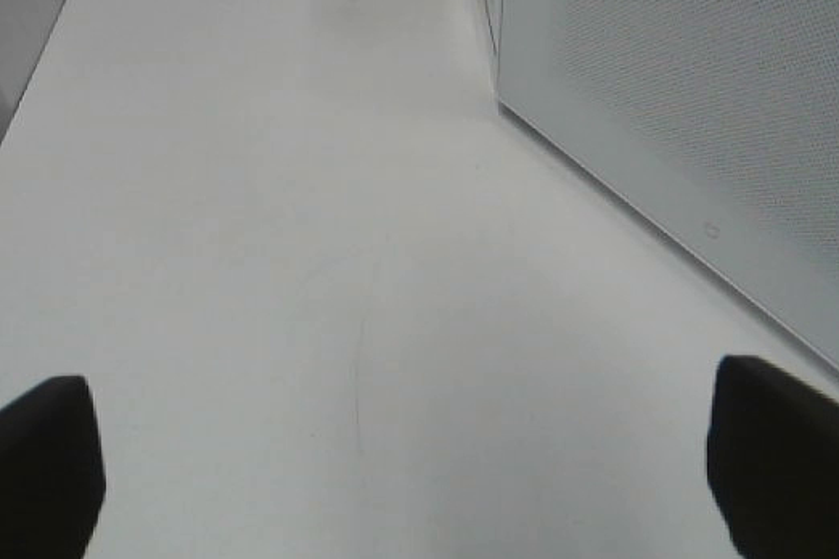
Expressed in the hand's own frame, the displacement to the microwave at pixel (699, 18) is 136 mm right, 27 mm up and 252 mm forward.
